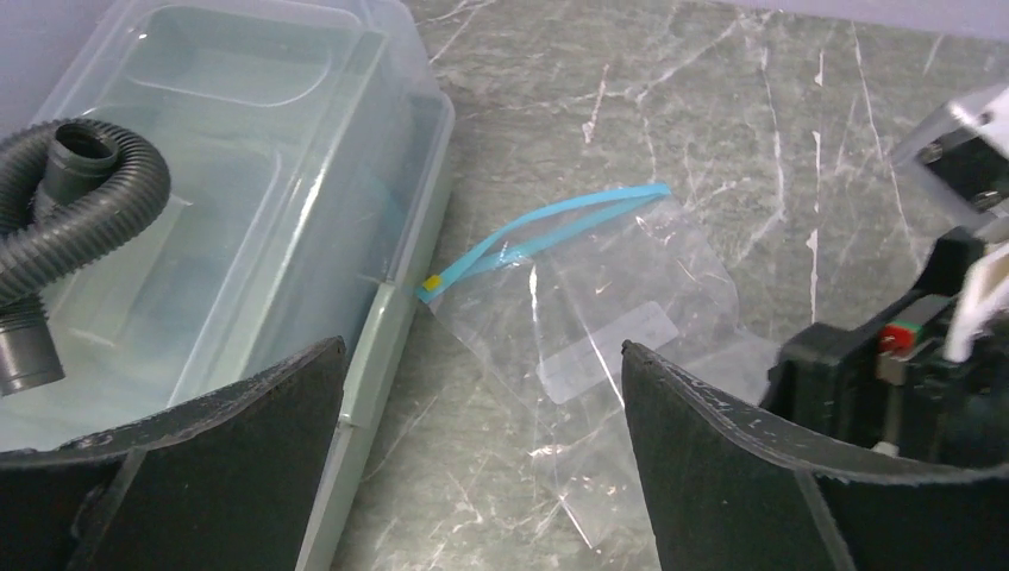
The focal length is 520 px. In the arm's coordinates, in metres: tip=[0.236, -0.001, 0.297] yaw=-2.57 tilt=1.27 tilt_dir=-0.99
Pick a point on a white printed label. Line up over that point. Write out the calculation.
White printed label: at (583, 365)
Where the gripper would land: (498, 444)
Error right in the image: about 0.071 m
Error up in the image: about 0.065 m
Image right, in the arm's axes = (cos(yaw), sin(yaw)) = (cos(-2.57), sin(-2.57)) = (-0.841, -0.541)
Image up, in the arm's axes = (-sin(yaw), cos(yaw)) = (0.541, -0.841)
Move = error right * image right + error up * image up = 0.071 * (-0.841, -0.541) + 0.065 * (0.541, -0.841) = (-0.025, -0.093) m
Goal = tip + move = (0.236, -0.001) + (-0.025, -0.093) = (0.211, -0.094) m
Length of the move = sqrt((-0.025)^2 + (-0.093)^2) = 0.096 m
Lined up to begin with (within 0.02 m)? 0.096 >= 0.02, so no
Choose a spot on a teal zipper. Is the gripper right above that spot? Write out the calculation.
Teal zipper: at (632, 196)
Where the gripper would land: (498, 444)
Error right in the image: about 0.123 m
Error up in the image: about 0.222 m
Image right, in the arm's axes = (cos(yaw), sin(yaw)) = (cos(-2.57), sin(-2.57)) = (-0.841, -0.541)
Image up, in the arm's axes = (-sin(yaw), cos(yaw)) = (0.541, -0.841)
Move = error right * image right + error up * image up = 0.123 * (-0.841, -0.541) + 0.222 * (0.541, -0.841) = (0.017, -0.253) m
Goal = tip + move = (0.236, -0.001) + (0.017, -0.253) = (0.253, -0.254) m
Length of the move = sqrt(0.017^2 + (-0.253)^2) = 0.254 m
Lined up (within 0.02 m)? 0.254 >= 0.02, so no
